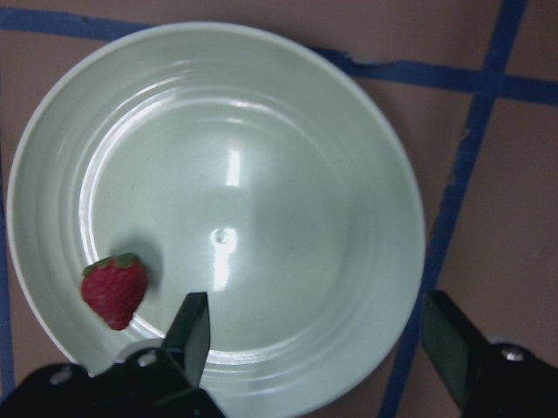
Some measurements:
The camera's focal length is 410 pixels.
> Measure the sideways offset of the red strawberry from the jaws. I need it in cm.
Best guess: 9.6 cm to the left.
> How far must the jaws travel forward to reach the level of the red strawberry in cm?
About 3.9 cm.
